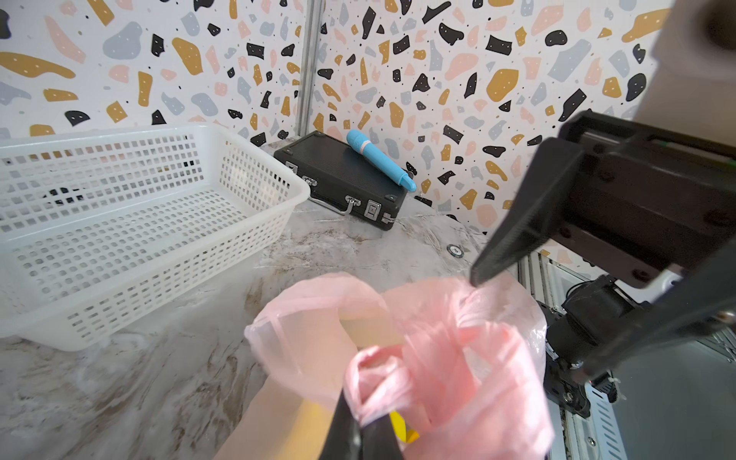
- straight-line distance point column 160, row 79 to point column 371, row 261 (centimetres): 46.9
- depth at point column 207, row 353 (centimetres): 29.3
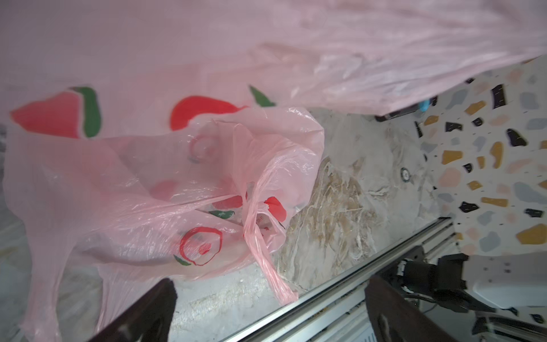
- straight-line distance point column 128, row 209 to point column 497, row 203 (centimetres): 85.8
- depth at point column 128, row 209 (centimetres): 24.1
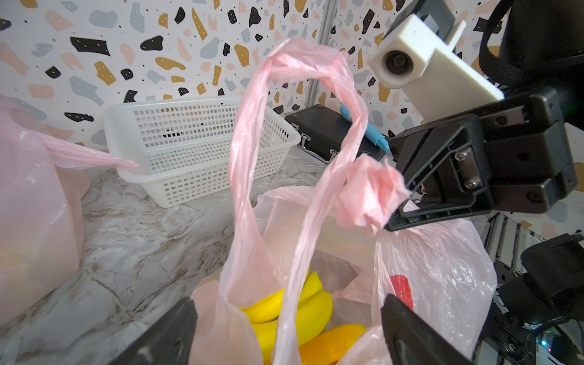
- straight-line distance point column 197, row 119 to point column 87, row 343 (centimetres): 44.7
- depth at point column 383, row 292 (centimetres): 18.1
